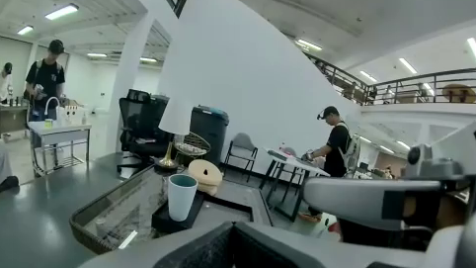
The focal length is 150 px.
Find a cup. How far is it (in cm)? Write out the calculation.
Position in the image: (183, 187)
Edges: (168, 197), (194, 197)
Span in the image = 194 - 168 = 26 px
Real span ≈ 6.9 cm
Depth = focal length * real span / span in the image = 150 * 6.9 / 26 = 39.8 cm
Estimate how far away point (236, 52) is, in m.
2.572
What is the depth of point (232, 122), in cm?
281.8
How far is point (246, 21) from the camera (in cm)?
242.6
